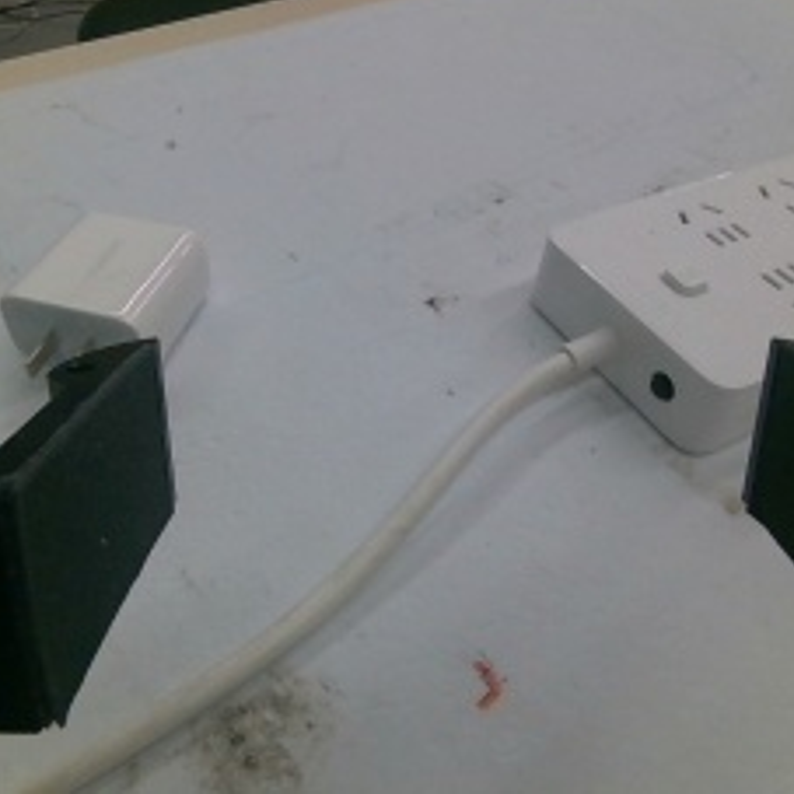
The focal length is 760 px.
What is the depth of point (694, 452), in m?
0.229
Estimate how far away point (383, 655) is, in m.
0.181
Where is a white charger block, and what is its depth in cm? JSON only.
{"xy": [110, 292], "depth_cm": 22.7}
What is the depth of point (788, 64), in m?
0.445
